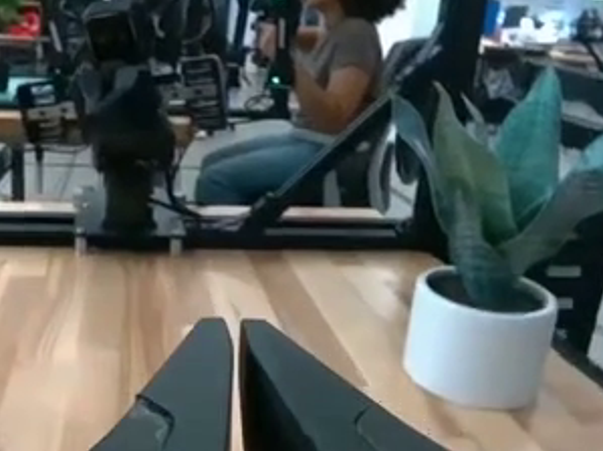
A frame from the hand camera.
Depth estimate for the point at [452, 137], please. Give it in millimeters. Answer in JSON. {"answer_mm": 454}
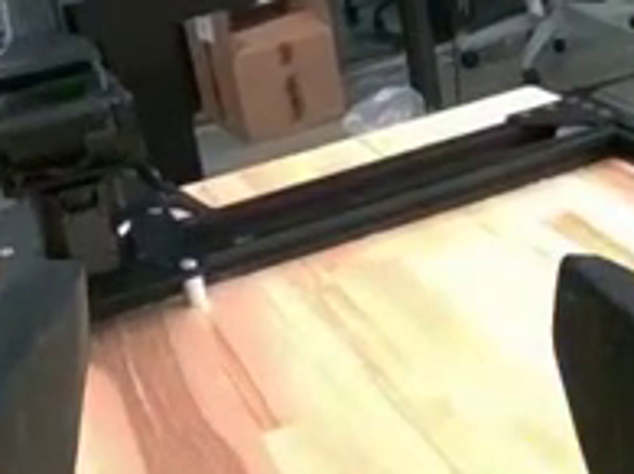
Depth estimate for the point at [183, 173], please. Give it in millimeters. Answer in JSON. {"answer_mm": 1071}
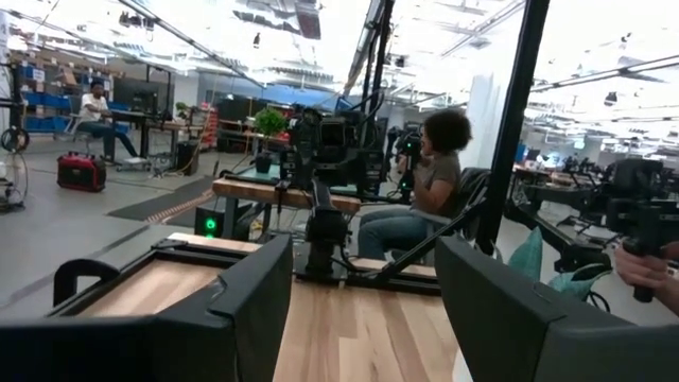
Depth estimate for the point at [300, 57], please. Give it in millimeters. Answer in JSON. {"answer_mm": 5171}
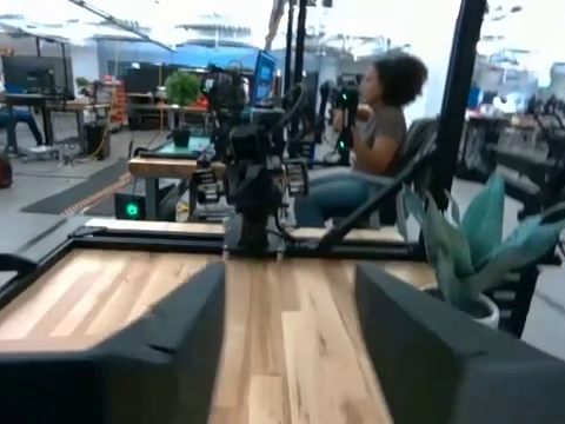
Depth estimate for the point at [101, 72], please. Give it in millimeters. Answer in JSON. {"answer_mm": 5041}
